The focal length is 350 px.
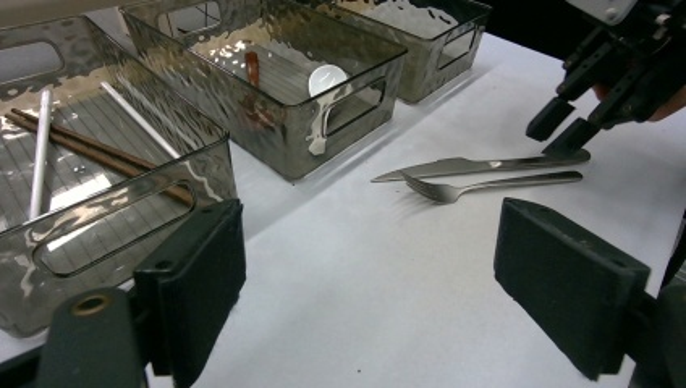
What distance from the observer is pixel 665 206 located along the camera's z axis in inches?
12.41

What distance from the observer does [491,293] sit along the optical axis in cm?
24.1

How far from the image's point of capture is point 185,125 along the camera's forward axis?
0.272 m

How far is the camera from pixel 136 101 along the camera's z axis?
1.116ft

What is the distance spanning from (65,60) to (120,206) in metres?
0.257

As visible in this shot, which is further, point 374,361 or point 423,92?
point 423,92

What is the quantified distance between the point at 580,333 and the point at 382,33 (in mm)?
361

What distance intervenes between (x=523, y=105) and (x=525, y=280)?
15.74 inches

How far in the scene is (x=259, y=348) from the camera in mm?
205

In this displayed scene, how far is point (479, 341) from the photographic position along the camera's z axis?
21.7 cm

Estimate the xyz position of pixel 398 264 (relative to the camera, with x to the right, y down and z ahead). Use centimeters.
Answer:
(4.1, 5.1, 25.2)

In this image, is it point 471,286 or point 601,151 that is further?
point 601,151

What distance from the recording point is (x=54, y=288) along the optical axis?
190 mm

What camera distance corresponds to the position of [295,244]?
25.8 centimetres

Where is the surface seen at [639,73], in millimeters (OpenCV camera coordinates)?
(214, -86, 249)

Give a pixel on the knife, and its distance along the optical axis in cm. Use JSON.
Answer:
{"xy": [452, 168], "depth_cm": 32.9}

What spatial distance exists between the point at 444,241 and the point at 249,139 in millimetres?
184

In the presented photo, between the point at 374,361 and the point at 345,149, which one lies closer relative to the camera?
the point at 374,361
